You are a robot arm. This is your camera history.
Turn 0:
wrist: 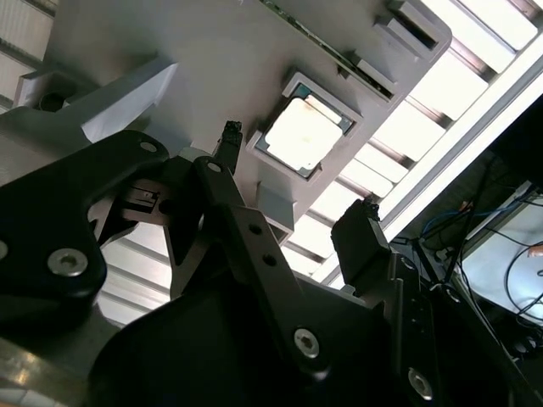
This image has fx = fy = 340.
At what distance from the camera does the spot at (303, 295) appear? 7.5 cm.
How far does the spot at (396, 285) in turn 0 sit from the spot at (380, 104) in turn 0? 16.5 cm.
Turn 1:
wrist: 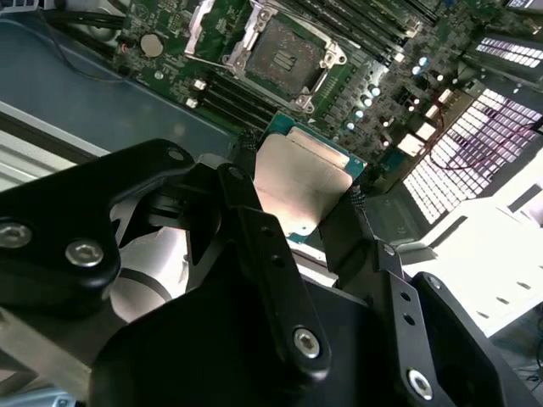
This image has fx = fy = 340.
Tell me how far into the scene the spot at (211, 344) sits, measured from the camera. 6.2 cm.
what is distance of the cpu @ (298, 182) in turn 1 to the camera 14.3 cm.
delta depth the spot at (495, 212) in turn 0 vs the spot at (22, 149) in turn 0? 89.4 cm.
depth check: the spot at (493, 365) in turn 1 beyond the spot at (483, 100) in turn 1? No.
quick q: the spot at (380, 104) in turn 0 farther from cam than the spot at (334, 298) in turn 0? Yes.
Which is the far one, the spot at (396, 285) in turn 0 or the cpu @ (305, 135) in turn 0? The cpu @ (305, 135) in turn 0.
